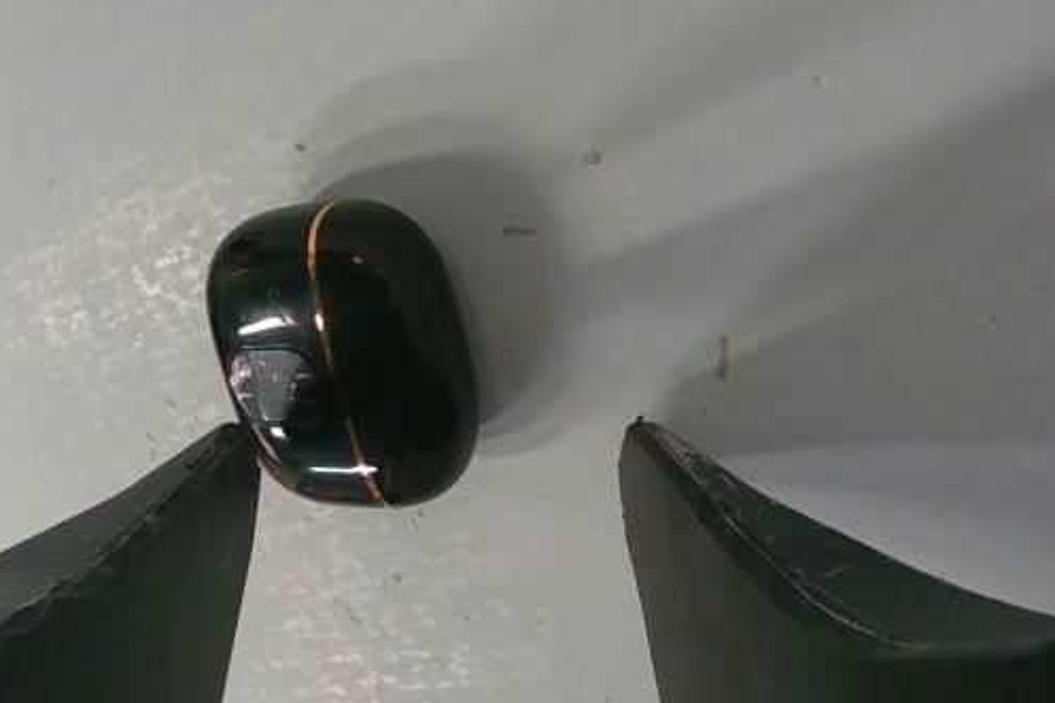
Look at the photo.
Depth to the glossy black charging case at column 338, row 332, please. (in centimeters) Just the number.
14.0
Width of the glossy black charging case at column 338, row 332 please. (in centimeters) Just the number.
4.0
